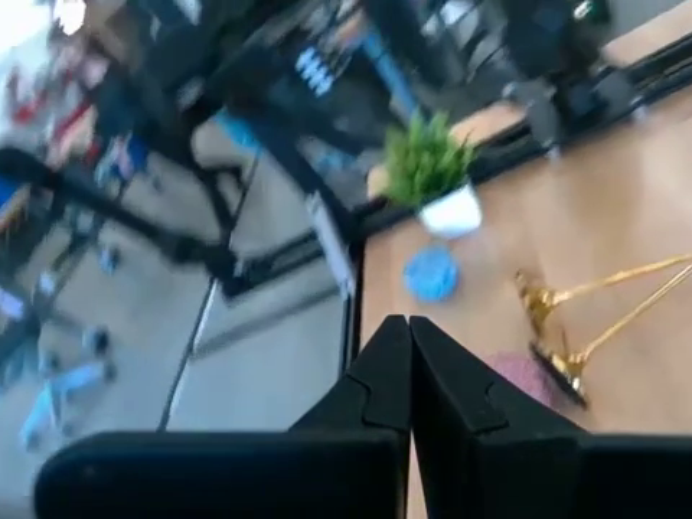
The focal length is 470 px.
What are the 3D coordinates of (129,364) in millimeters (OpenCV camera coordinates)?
(-1329, 641, 2935)

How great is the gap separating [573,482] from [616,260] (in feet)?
1.566

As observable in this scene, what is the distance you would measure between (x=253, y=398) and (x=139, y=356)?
1269 mm

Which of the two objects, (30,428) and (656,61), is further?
(30,428)

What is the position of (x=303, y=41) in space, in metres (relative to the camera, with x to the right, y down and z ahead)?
(-0.023, -0.120, 0.257)

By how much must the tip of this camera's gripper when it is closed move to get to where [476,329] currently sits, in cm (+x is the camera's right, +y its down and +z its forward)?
(12.4, 5.7, 38.6)

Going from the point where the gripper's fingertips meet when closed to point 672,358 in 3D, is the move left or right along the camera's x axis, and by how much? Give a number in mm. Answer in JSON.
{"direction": "right", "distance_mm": 245}

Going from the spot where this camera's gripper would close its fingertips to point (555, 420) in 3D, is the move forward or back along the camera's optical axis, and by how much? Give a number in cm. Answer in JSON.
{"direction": "back", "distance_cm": 4.7}

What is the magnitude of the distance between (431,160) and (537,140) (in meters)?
0.175

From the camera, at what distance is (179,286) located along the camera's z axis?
3.281m

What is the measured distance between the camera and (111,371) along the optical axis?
300.9cm

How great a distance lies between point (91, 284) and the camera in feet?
14.386

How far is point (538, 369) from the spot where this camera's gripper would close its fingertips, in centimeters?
32.0

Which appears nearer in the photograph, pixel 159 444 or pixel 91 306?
pixel 159 444

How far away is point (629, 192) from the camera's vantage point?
489mm

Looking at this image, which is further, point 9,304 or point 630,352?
point 9,304

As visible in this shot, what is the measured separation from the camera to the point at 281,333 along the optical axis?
86.61 inches

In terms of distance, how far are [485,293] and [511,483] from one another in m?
0.490

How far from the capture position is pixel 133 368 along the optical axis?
2866 mm

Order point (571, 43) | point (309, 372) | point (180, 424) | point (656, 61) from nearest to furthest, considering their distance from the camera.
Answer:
point (571, 43), point (656, 61), point (309, 372), point (180, 424)

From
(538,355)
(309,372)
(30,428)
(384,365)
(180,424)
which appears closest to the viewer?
(384,365)

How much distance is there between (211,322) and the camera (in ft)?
8.807

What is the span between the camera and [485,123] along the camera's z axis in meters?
0.730

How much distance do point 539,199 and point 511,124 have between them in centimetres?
17.0

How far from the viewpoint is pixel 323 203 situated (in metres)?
0.686

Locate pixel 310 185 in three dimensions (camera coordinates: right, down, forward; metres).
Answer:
(-0.050, -0.106, 0.673)

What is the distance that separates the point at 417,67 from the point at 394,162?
279 millimetres
